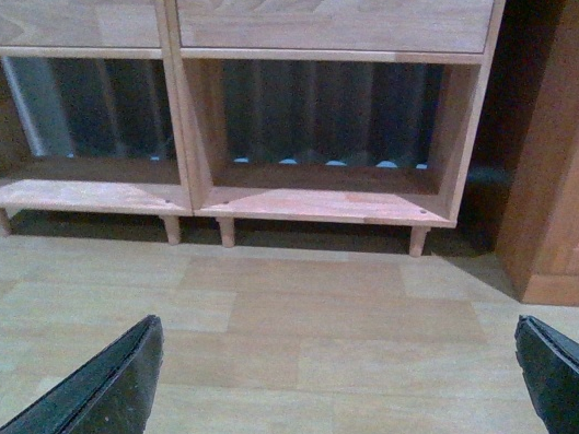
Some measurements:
(1) Where along the depth axis is the surface at (208, 387), counting from the camera (inches)?
Solution: About 29 inches
(2) What's the depth of the surface at (232, 36) in this frame (inches)?
Solution: About 32 inches
(3) I need to know if the surface at (490, 30) is closer than 20 inches to the camera. Answer yes or no.
Solution: No
